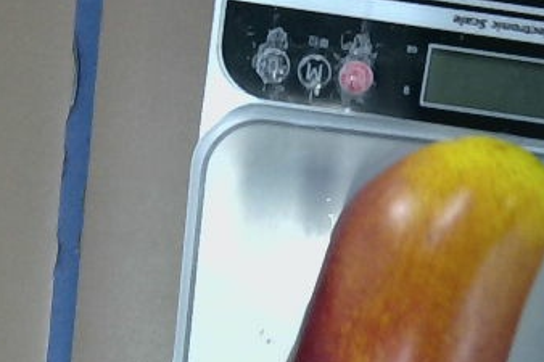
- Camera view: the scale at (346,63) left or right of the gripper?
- Compared with the jaws, the scale at (346,63) is off to the left.
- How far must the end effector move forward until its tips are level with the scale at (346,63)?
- Depth-wise, along the approach, the scale at (346,63) lies in front of the fingers by 12.3 centimetres.
